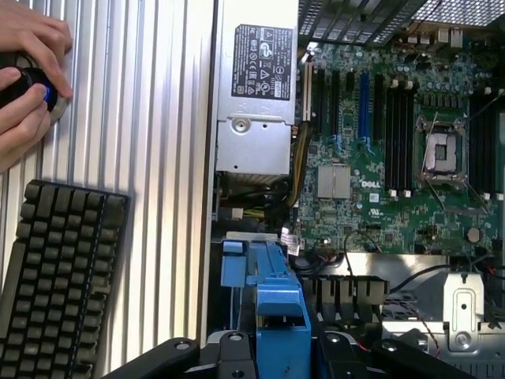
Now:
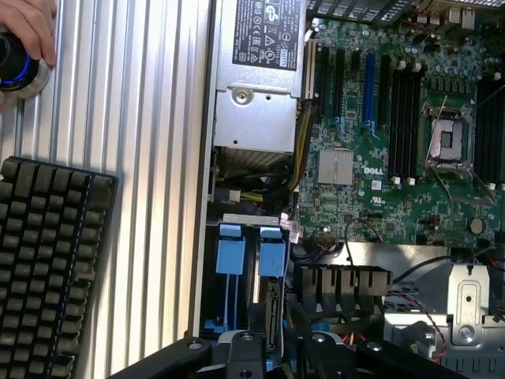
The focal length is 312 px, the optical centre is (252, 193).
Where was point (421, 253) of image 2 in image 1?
[421, 262]
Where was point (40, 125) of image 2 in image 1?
[59, 149]
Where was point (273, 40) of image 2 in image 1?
[268, 74]
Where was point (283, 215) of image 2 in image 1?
[284, 229]
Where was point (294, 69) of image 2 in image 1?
[288, 98]
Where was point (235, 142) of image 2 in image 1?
[235, 167]
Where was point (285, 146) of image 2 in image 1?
[281, 169]
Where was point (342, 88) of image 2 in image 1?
[338, 106]
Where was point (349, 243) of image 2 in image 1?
[349, 254]
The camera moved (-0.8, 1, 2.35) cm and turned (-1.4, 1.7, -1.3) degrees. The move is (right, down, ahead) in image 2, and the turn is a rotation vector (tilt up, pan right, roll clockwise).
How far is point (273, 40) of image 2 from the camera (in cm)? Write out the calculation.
Match in image 1: (268, 74)
Lens distortion: small
Without the rotation = (268, 74) rotated by (1.4, -1.7, 1.3) degrees = (262, 66)
Parallax in y = 66 − 40 = 26 px
Pixels from centre = 66 − 193 = -127 px
Depth = (focal length × move down − pixels from centre × move ahead) ÷ parallax = (312 × 1 − (-127) × 2.35) ÷ 26 = (312 − (-298.45)) ÷ 26 = 610.45 ÷ 26 = 23.5 cm
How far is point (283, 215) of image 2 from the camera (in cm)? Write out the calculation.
Match in image 1: (284, 229)
Lens distortion: small
Without the rotation = (284, 229) rotated by (1.4, -1.7, 1.3) degrees = (274, 222)
Parallax in x = 274 − 283 = -9 px, too small to triangulate
Depth ≈ 32.5 cm
